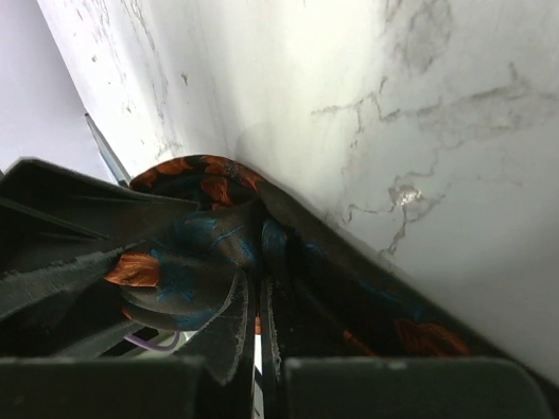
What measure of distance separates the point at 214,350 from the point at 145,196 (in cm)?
9.7

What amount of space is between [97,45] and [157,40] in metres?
0.162

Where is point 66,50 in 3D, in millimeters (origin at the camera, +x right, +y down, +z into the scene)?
(-268, -200, 515)

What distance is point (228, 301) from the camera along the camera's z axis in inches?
4.39

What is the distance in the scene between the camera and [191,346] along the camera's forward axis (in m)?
0.083

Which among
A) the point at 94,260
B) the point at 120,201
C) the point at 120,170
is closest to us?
the point at 94,260

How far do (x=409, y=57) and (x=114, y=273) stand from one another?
12.5cm

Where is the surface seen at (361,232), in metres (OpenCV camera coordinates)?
(0.019, 0.006, 0.098)

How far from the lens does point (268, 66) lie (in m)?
0.101

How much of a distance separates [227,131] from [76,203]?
71 millimetres

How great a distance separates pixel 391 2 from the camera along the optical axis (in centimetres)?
6.2

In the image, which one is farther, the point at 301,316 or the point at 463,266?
the point at 301,316

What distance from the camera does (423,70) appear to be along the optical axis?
6.2 centimetres

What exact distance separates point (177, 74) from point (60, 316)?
4.37 inches

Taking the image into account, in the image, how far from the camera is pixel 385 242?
0.091m

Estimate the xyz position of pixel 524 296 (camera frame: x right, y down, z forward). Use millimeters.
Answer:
(38, 13, 64)

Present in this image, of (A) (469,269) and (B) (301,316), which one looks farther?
(B) (301,316)

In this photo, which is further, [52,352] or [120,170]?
[120,170]

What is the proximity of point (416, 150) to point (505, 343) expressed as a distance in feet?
0.121

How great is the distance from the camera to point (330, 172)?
0.321 ft

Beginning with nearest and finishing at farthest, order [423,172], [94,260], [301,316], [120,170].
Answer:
[423,172]
[301,316]
[94,260]
[120,170]

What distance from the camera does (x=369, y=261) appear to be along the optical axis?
100mm

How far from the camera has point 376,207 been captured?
0.088 meters
